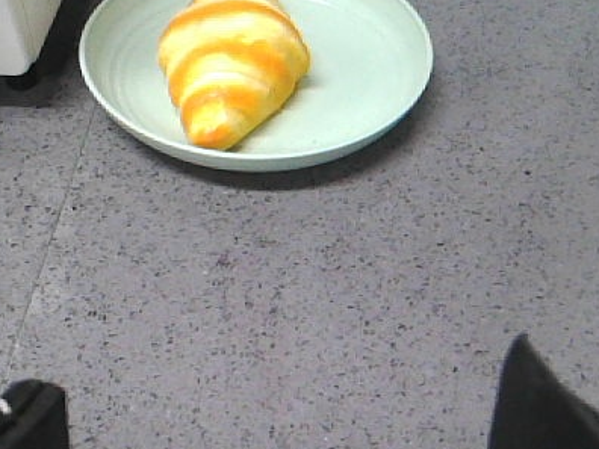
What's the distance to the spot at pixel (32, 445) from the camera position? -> 0.099 m.
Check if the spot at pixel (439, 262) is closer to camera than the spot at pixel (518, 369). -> No.
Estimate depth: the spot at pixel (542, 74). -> 0.455 m.
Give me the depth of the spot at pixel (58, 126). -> 0.404 m.
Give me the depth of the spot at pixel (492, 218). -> 0.374 m.
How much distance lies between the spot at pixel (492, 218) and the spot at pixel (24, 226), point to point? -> 0.229 m.
